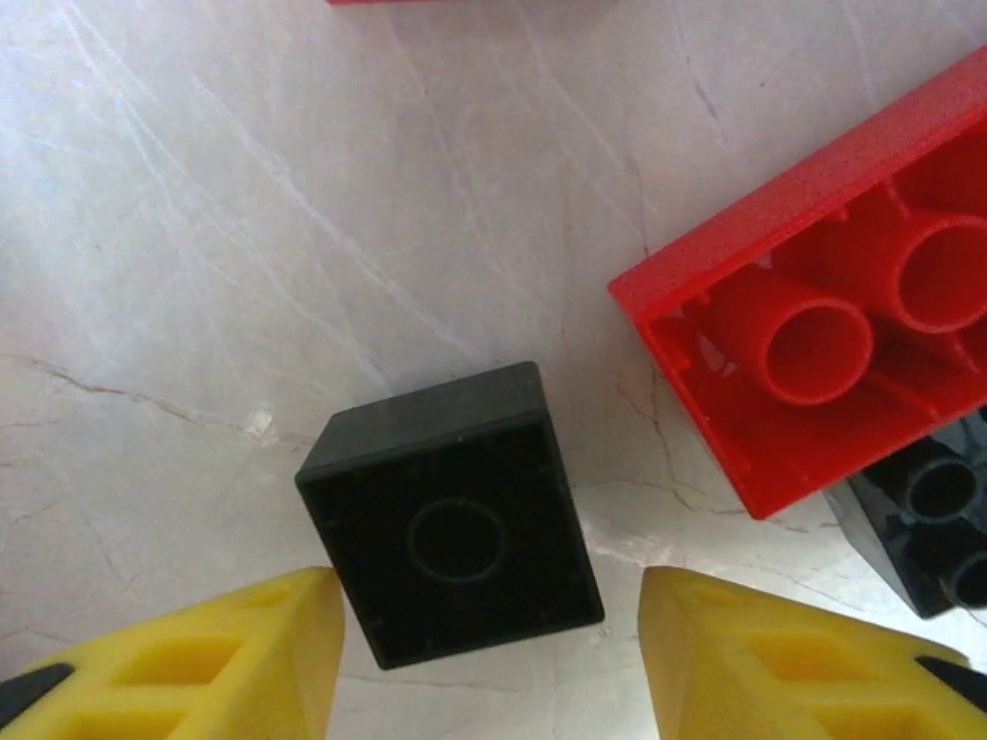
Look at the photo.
Prompt: How wide is the small black lego at [451, 517], so I know how far to open the claw (mm)? Leave out the unit.
Response: 32

Prompt: Guess how far the upturned red lego at [848, 293] is from the lens. I need it in mm. Leave out the unit.
Response: 72

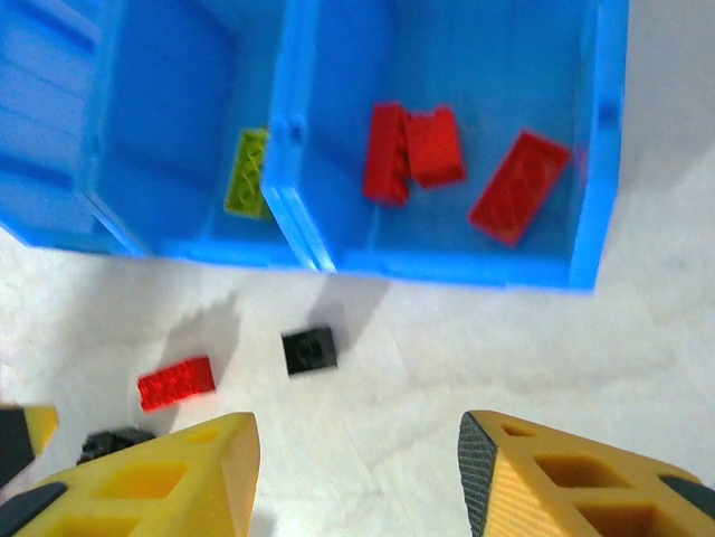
Prompt: How wide is the black lego, so I know how far to open the claw (mm)? Leave out the unit.
Response: 36

Prompt: Guess how far the black lego is from the lens. I need it in mm. Leave out the unit.
Response: 310

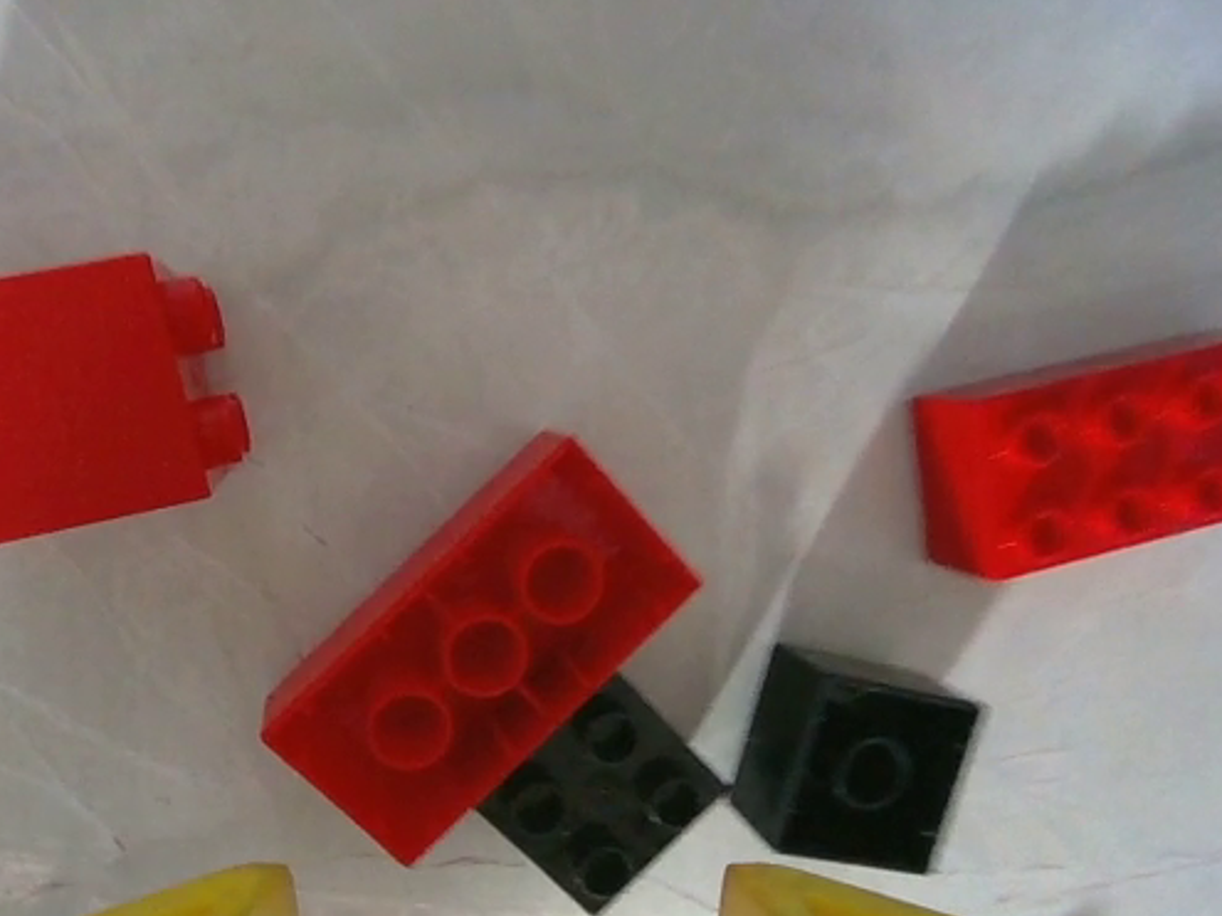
Prompt: How wide is the black brick at [601, 801], so I know how far to open the claw (mm)? Leave out the unit.
Response: 31

Prompt: Guess how far the longer red brick at [1112, 450] is from the lens. I need it in mm. Leave out the unit.
Response: 159

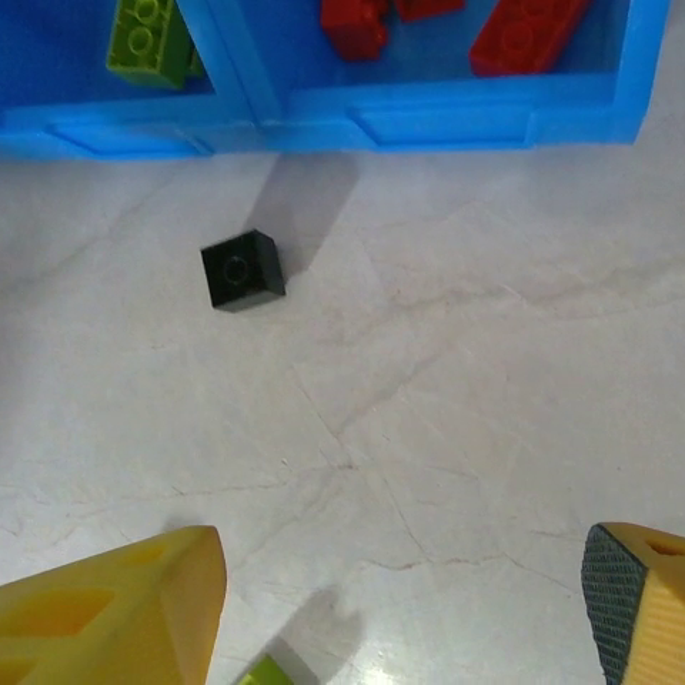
Prompt: Guess how far the black brick is from the lens. I need it in mm. Leave out the unit.
Response: 269

